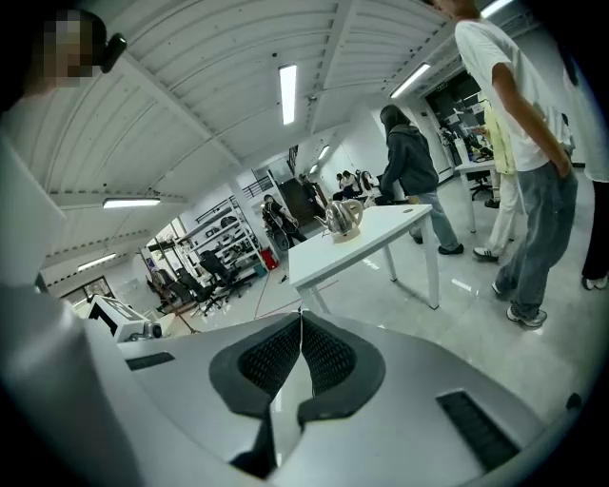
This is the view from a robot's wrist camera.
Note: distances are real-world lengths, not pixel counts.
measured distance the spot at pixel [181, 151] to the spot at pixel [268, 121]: 1.77 metres
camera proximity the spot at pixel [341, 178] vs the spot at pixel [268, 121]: the spot at pixel [268, 121]
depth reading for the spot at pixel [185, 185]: 2.84 metres
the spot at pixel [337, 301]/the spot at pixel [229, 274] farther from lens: the spot at pixel [229, 274]
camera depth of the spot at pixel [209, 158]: 2.53 metres
